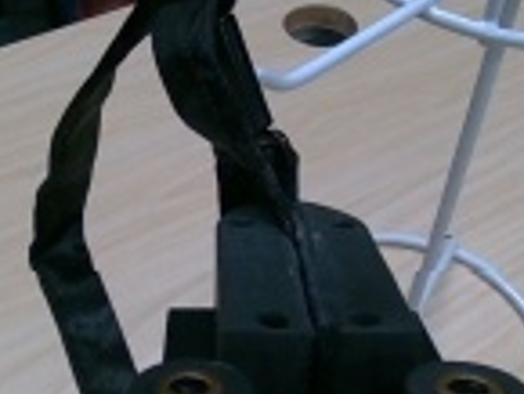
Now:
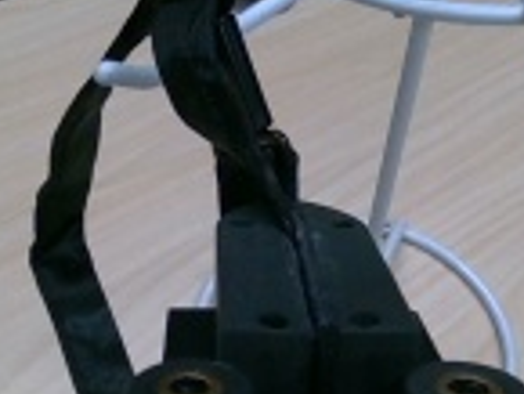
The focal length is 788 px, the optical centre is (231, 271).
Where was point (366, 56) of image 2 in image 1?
[421, 87]
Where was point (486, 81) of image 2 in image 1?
out of view
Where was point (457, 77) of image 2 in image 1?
[508, 110]
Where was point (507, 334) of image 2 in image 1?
out of view
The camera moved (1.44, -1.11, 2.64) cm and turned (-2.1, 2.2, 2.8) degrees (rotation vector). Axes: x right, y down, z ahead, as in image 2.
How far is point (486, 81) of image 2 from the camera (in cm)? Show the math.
Same point in image 1: out of view, so can't triangulate
Estimated depth ≈ 44.8 cm
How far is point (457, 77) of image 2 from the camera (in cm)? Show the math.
Same point in image 1: (508, 110)
Lens distortion: small
With the camera's turn undone = (508, 110) rotated by (2.1, -2.2, -2.8) degrees = (468, 69)
Parallax in x = 468 - 457 = 11 px
Pixels from centre = 468 - 231 = 237 px
Depth = (focal length · move right - pixels from centre · move ahead) / parallax = (788 · 1.44 - 237 · 2.64) / 11 = (1134.72 - 625.68) / 11 = 509.04 / 11 = 46.3 cm
